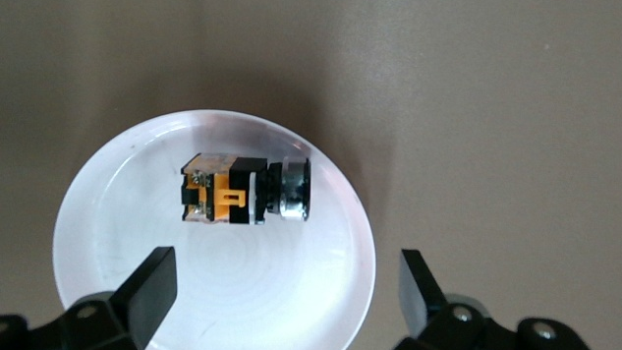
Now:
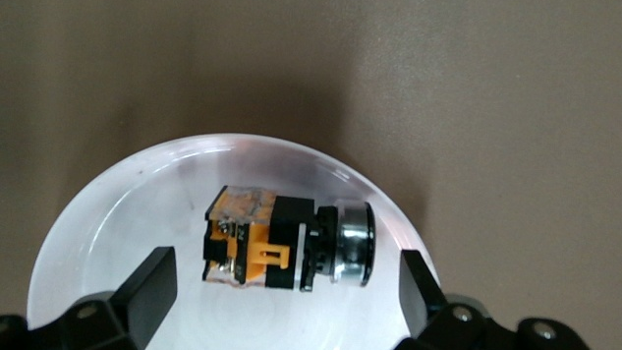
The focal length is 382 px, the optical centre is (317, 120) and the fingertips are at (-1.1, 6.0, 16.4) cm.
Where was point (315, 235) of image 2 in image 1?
[263, 180]
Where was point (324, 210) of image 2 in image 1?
[273, 165]
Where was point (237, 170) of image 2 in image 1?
[208, 140]
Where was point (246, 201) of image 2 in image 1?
[213, 161]
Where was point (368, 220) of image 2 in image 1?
[305, 170]
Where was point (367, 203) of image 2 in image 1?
[308, 159]
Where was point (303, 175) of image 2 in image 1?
[259, 141]
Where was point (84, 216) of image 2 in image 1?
[92, 180]
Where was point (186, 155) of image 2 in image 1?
[167, 131]
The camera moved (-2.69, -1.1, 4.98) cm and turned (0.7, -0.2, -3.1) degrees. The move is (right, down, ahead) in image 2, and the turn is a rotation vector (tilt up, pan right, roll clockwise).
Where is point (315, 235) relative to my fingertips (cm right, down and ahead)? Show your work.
Same point in image 1: (263, 180)
Lens distortion: small
With the camera's turn undone = (263, 180) rotated by (-0.7, 0.2, 3.1) degrees = (261, 182)
Parallax in x = 261 - 315 = -54 px
Pixels from centre = 261 - 317 = -56 px
Depth = (focal length * move right - pixels from centre * move ahead) / parallax = (382 * (-2.69) - (-56) * 4.98) / (-54) = (-1027.58 - (-278.88)) / (-54) = -748.7 / (-54) = 13.9 cm
Right of the camera = (x - centre x) * depth / focal length = (315 - 317) * 13.9 / 382 = -0.1 cm
Down from the camera = (y - centre y) * depth / focal length = (235 - 120) * 13.9 / 382 = 4.2 cm
From the fingertips = (right, down, depth) - fingertips = (-0.1, 4.2, 13.9) - (-1.1, 6.0, 16.4) = (1.0, -1.8, -2.5) cm
Would closing now pinch that exact spot? no
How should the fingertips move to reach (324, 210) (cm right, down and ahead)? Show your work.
Same point in image 1: (273, 165)
Lens distortion: small
With the camera's turn undone = (273, 165) rotated by (-0.7, 0.2, 3.1) degrees = (272, 167)
Parallax in x = 272 - 324 = -52 px
Pixels from centre = 272 - 317 = -45 px
Depth = (focal length * move right - pixels from centre * move ahead) / parallax = (382 * (-2.69) - (-45) * 4.98) / (-52) = (-1027.58 - (-224.1)) / (-52) = -803.48 / (-52) = 15.5 cm
Right of the camera = (x - centre x) * depth / focal length = (324 - 317) * 15.5 / 382 = 0.3 cm
Down from the camera = (y - centre y) * depth / focal length = (210 - 120) * 15.5 / 382 = 3.7 cm
From the fingertips = (right, down, depth) - fingertips = (0.3, 3.7, 15.5) - (-1.1, 6.0, 16.4) = (1.4, -2.3, -0.9) cm
Would closing now pinch that exact spot? no
